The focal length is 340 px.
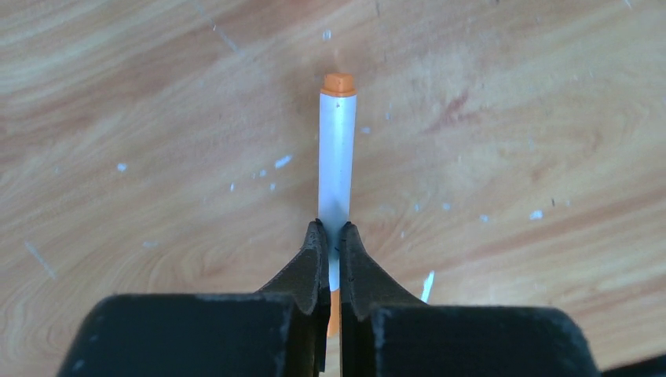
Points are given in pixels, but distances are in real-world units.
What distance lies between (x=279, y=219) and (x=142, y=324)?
12.9 centimetres

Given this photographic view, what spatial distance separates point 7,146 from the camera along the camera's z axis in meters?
0.141

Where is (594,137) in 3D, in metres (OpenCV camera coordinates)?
(0.115, -0.024, 0.151)

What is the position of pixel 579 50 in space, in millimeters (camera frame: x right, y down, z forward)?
(96, -57, 134)

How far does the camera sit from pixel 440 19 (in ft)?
0.418

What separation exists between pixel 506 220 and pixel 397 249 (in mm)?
56

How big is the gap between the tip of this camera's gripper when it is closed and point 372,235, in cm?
2.6

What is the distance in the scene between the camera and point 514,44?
5.21 inches

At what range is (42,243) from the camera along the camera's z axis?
0.531ft

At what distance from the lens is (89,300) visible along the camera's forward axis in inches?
6.98

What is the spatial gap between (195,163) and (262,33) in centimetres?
6.2

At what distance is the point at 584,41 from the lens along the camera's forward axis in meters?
0.133

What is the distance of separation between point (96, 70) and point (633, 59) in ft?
0.702

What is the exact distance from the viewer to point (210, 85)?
0.134 m

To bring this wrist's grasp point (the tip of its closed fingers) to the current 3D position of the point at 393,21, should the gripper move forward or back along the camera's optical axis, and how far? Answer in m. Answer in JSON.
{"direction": "back", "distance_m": 0.022}

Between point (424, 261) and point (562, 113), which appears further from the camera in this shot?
point (424, 261)

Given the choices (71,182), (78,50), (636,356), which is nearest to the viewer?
(78,50)

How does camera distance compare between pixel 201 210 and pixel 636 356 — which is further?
pixel 636 356

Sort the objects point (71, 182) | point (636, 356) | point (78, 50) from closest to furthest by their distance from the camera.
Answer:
point (78, 50)
point (71, 182)
point (636, 356)

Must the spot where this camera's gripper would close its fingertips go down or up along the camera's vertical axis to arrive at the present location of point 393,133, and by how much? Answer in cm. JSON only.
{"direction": "up", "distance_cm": 4.3}

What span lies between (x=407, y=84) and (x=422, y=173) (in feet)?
0.133

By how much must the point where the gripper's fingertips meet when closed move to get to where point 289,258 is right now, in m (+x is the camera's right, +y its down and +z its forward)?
(-0.024, 0.016, 0.022)

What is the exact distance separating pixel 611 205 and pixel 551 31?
0.307ft

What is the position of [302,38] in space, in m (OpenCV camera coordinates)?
(-0.014, -0.058, 0.128)

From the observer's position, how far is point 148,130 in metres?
0.141

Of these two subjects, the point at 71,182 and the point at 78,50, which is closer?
the point at 78,50

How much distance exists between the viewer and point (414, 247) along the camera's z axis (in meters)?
0.172
